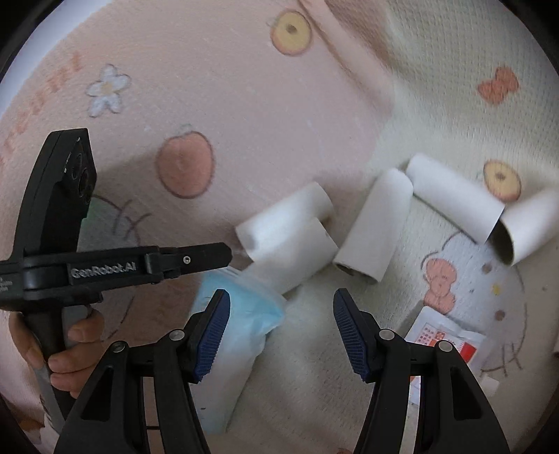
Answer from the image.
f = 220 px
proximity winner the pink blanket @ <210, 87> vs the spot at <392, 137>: pink blanket @ <210, 87>
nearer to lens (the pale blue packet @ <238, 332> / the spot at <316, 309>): pale blue packet @ <238, 332>
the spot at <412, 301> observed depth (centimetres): 14
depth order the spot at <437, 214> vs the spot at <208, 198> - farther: spot at <208, 198>
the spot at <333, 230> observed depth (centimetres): 21
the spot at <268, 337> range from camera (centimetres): 19
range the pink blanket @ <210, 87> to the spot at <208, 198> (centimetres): 12
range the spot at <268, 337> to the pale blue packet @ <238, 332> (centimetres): 4
